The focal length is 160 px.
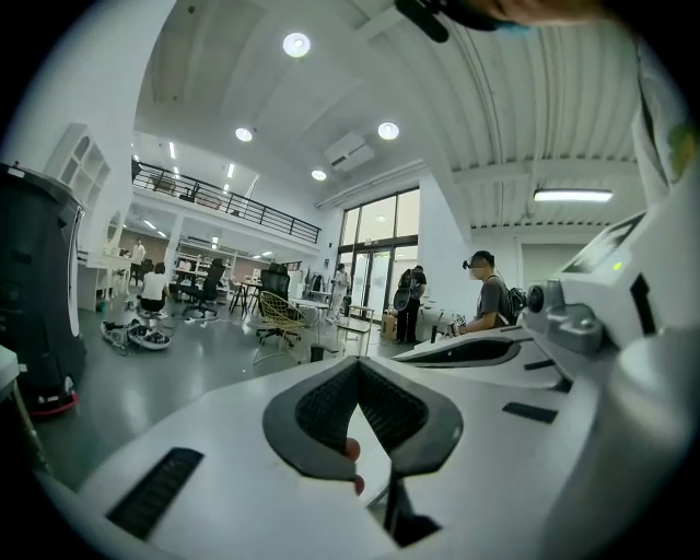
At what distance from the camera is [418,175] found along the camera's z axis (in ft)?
13.774

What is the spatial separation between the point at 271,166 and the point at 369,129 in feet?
11.823

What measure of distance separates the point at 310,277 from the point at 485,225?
5.766m

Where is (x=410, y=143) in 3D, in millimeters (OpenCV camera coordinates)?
(1600, -3774, 3732)

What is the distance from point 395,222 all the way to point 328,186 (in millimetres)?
3399

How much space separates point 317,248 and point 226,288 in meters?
3.679

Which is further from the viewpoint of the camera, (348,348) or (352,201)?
(352,201)

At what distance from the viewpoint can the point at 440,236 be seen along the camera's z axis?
365.3 cm

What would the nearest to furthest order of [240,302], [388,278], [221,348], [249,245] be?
[221,348]
[240,302]
[388,278]
[249,245]

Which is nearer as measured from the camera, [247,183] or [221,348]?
[221,348]

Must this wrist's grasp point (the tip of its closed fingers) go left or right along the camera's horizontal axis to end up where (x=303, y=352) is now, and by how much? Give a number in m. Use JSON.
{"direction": "left", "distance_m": 0.637}

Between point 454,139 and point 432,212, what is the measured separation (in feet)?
9.055

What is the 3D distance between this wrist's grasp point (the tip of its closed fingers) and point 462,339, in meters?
0.083

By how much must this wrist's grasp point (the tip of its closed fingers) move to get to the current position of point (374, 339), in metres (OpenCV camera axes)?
(0.422, 1.201, 3.121)

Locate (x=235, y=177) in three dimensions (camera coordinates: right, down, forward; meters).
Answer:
(-4.494, -3.845, 4.930)

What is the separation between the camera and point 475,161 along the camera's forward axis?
1.459 metres

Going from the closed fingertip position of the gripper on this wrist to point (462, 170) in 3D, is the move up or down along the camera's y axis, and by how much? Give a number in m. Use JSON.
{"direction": "up", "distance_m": 1.430}

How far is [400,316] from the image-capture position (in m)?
3.319

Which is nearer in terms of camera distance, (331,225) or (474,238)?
(474,238)

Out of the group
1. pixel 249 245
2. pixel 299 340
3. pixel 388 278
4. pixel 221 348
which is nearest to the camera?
pixel 221 348

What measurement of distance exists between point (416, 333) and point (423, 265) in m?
1.623

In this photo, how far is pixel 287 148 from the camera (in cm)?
447.1

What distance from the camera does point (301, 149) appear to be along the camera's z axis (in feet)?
14.955

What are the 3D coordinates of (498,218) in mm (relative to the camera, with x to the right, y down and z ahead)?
(2743, -1142, 2434)

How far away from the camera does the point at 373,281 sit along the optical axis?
17.259 feet

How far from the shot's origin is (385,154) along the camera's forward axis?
4.386 metres

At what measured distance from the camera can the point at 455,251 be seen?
3375 mm
